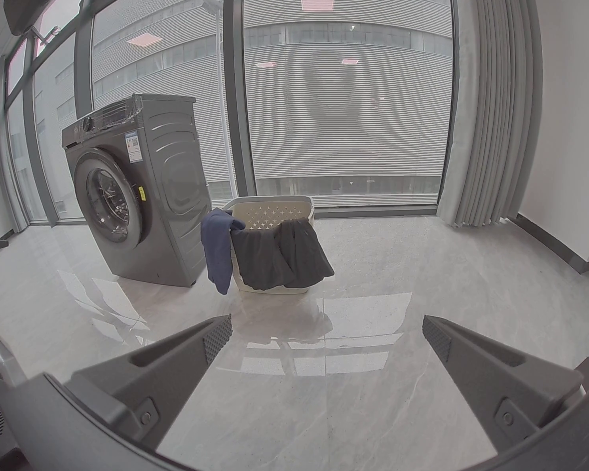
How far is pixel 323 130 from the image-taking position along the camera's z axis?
122.8cm

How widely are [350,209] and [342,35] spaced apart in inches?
46.58

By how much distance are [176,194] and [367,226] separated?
110.3 centimetres

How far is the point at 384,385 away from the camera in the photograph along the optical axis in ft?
1.636

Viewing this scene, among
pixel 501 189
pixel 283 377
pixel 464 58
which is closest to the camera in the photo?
pixel 283 377

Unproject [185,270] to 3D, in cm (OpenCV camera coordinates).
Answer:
(-49.7, 16.6, 89.5)

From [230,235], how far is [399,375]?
710mm

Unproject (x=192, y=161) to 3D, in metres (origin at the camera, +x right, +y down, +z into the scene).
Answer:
(-0.497, -0.345, 0.914)

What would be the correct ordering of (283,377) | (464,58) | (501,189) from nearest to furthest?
1. (283,377)
2. (464,58)
3. (501,189)

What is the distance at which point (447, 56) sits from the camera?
2.754 ft

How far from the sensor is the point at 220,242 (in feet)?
2.272

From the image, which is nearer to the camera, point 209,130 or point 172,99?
point 172,99

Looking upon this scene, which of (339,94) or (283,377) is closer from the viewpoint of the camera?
(283,377)

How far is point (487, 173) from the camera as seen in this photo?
915 millimetres

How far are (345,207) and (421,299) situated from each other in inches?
35.06

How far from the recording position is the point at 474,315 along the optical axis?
607mm

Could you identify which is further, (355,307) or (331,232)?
(331,232)

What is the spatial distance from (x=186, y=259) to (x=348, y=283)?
0.738m

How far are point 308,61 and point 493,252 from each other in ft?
5.366

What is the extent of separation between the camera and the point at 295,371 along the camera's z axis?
1.916 feet

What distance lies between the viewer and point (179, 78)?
1.089 metres

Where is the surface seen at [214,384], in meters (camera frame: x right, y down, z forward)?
(-0.257, 0.463, 0.555)

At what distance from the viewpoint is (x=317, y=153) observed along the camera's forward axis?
131.1 cm
